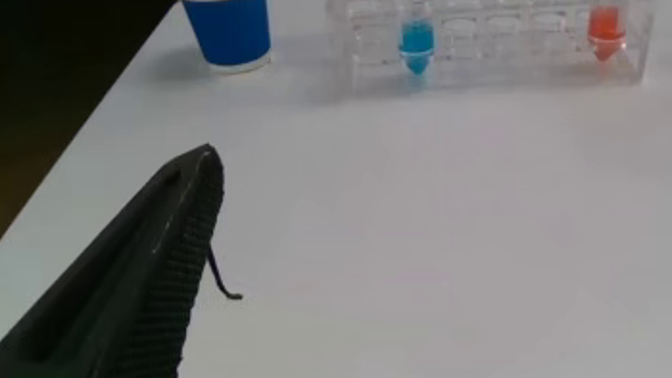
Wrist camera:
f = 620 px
Operator: Depth of the spot at column 605, row 114 from the viewer? Report lengths in cm. Roughly is fine.
Robot: It's 43 centimeters away.
Operator: How far apart, point to point, are the spot at column 605, row 114 and the spot at column 373, row 35? Report lengths in cm. Roughly is fine.
Robot: About 18 centimeters apart.
Operator: More than 60 centimeters between the camera and the spot at column 404, row 330?
Robot: No
Operator: Could you estimate how far the spot at column 54, row 54 is from the camera? Report lengths in cm. Roughly is fine.
Robot: Depth: 247 centimeters.
Operator: distance camera the spot at column 517, row 225
Report lengths in cm. Roughly is fine.
Robot: The depth is 35 centimeters.
Operator: How far is the spot at column 239, row 327 away from the spot at column 54, row 54? Report lengths in cm. Roughly is fine.
Robot: My estimate is 243 centimeters.
